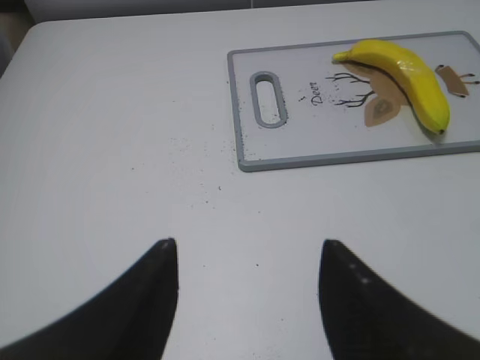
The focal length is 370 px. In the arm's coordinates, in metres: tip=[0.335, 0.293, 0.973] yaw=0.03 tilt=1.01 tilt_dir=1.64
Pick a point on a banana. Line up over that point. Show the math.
Banana: at (415, 78)
Spot straight below the gripper: below the picture
Error right in the picture ≈ 0.191 m
Error up in the picture ≈ 0.308 m
Picture right, in the arm's axes = (cos(yaw), sin(yaw)) = (cos(0.03), sin(0.03)) = (1.000, 0.030)
Picture up, in the arm's axes = (-sin(yaw), cos(yaw)) = (-0.030, 1.000)
Move = error right × picture right + error up × picture up = 0.191 × (1.000, 0.030) + 0.308 × (-0.030, 1.000) = (0.182, 0.314) m
Goal = tip + move = (0.335, 0.293) + (0.182, 0.314) = (0.517, 0.607) m
Length of the move = √(0.182² + 0.314²) = 0.363 m
Lined up to begin with (within 0.02 m)? 0.363 ≥ 0.02, so no
